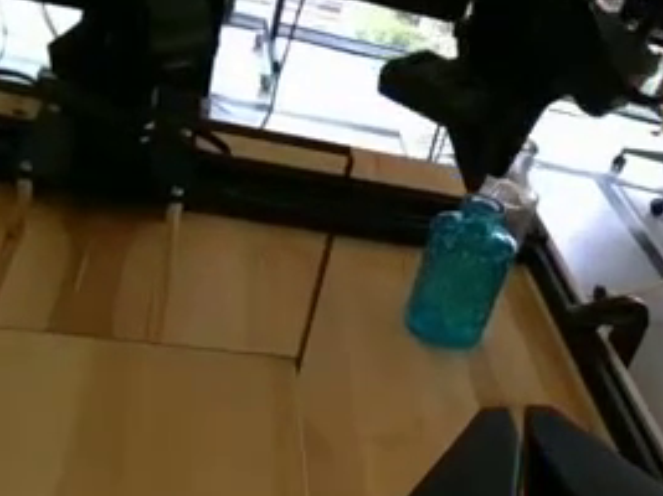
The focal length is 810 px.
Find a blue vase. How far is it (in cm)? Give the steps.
Position in the image: (470, 251)
Edges: (442, 345), (485, 200)
Size in the image = √((485 − 442)² + (345 − 200)²) = 151 px
Actual size ≈ 11.2 cm
Depth = focal length × actual size ÷ size in the image = 810 × 11.2 ÷ 151 = 60.1 cm
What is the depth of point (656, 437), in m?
0.557
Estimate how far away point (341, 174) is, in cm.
74.3
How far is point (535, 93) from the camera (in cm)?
47.0
